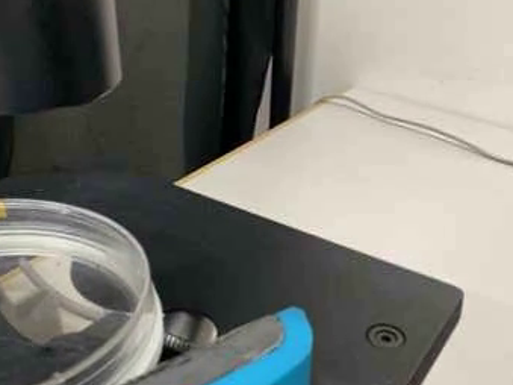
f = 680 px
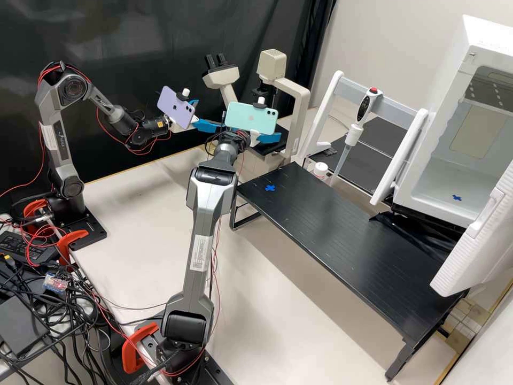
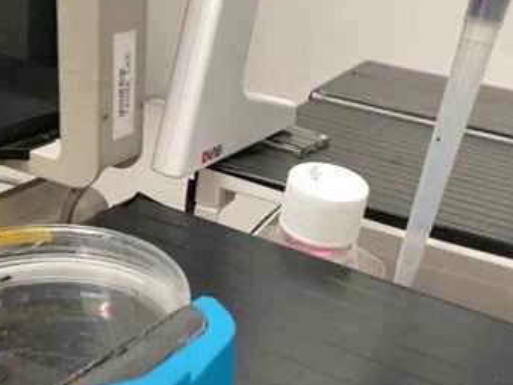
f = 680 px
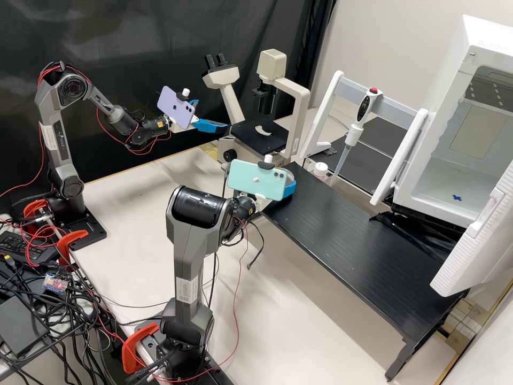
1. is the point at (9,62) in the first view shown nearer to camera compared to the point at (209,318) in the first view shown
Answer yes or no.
yes
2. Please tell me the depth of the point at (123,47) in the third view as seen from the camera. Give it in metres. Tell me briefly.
Roughly 0.331 m from the viewpoint.
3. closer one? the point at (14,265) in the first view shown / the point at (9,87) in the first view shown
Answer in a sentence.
The point at (9,87) in the first view shown sits closer.
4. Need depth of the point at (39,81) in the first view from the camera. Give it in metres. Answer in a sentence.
It's 0.157 m away.
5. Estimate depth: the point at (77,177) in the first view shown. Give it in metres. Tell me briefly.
Maybe 0.279 m.
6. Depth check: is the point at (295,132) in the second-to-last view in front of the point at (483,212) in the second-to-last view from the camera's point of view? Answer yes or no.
no
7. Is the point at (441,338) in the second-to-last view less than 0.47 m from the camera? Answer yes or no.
yes
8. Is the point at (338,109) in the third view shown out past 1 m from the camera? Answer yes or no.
no
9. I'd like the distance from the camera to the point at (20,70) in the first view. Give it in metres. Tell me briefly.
Maybe 0.154 m.
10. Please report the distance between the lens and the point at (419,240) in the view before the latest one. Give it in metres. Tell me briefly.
Somewhere near 0.312 m.
